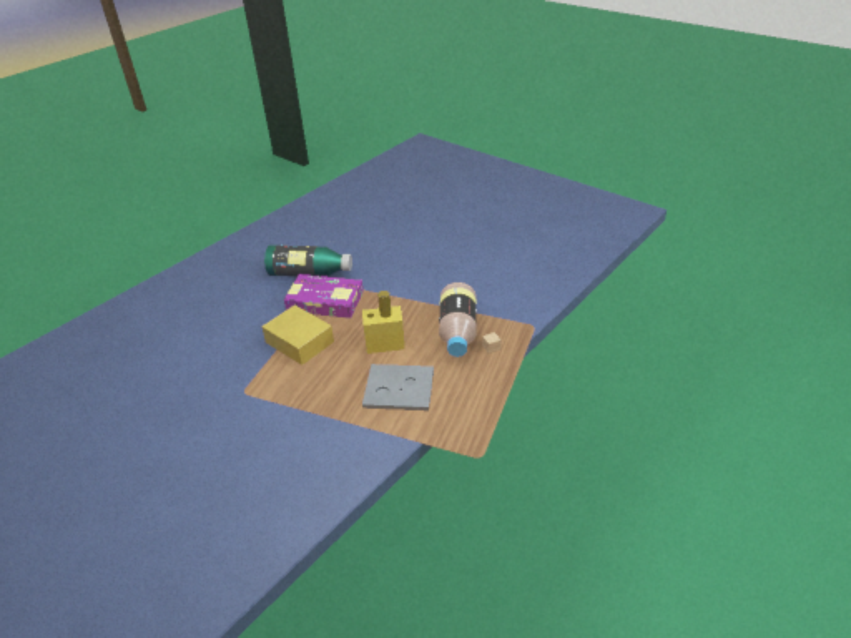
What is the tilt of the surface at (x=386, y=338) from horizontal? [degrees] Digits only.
90
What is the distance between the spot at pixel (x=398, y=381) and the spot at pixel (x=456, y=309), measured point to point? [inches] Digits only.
6
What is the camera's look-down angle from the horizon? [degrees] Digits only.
39
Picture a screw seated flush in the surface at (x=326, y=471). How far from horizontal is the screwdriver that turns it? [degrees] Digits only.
90
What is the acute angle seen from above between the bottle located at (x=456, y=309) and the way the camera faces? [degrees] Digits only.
5
